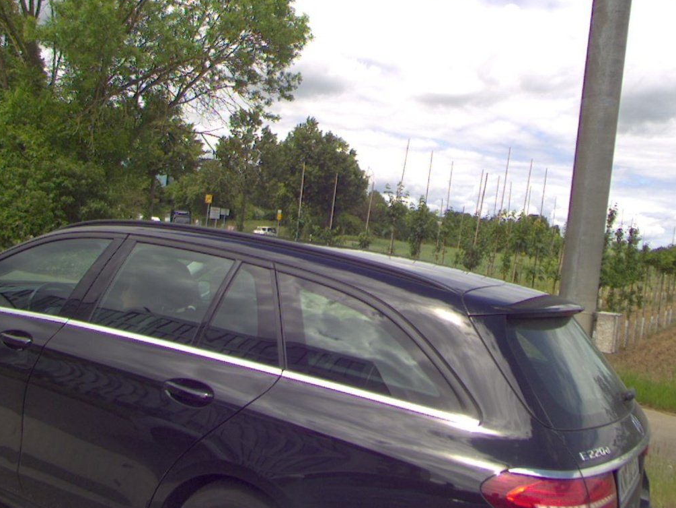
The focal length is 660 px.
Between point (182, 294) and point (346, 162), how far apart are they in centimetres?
5875

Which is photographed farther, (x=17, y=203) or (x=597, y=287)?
(x=17, y=203)

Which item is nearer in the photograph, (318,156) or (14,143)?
(14,143)

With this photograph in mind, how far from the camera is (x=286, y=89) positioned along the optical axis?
26938 mm

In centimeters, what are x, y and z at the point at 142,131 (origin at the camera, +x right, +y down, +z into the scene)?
(-653, -395, 2231)

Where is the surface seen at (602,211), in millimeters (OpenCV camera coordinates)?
(2107, -326, 5241)

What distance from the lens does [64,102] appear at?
62.9 feet

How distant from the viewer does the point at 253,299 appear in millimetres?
3654

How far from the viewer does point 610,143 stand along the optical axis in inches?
205

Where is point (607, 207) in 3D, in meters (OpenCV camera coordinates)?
(2.15, -0.36, 5.24)

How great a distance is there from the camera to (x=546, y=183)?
63.4ft

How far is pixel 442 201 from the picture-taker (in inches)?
996

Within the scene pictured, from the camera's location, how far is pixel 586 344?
6.91ft

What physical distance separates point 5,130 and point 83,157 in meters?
2.21

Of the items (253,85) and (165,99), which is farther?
(253,85)

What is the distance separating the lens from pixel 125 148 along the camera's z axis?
19.9 meters

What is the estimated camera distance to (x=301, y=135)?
196ft

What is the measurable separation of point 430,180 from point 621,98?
44.1ft

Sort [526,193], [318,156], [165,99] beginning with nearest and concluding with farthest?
[526,193], [165,99], [318,156]

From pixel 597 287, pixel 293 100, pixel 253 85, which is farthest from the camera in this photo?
pixel 253 85

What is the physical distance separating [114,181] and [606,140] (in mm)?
19998

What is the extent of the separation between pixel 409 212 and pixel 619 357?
16.4 meters

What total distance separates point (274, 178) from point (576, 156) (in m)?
48.3
